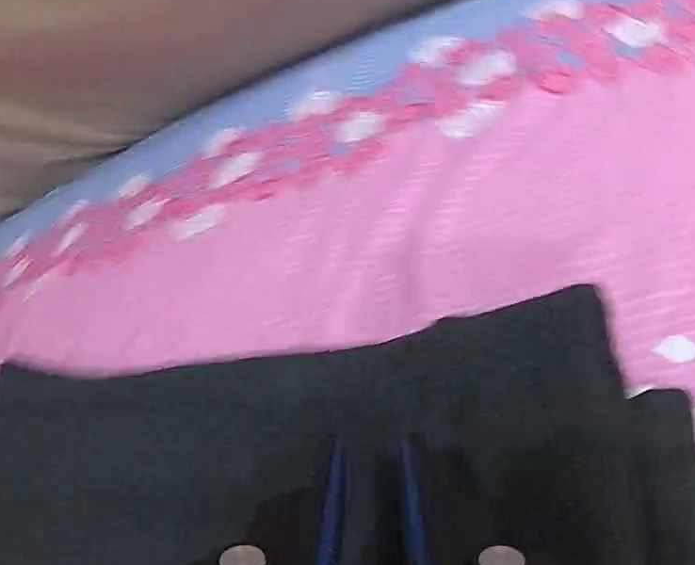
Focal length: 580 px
I need to know: is the pants seen at (206, 450) over 8 cm from the camera? True or false? -> True
Determine whether point (2, 433) is positioned farther from the camera than point (165, 450). True or false? -> True
Are the camera and point (538, 151) separated by more than 20 cm? True or false? -> True
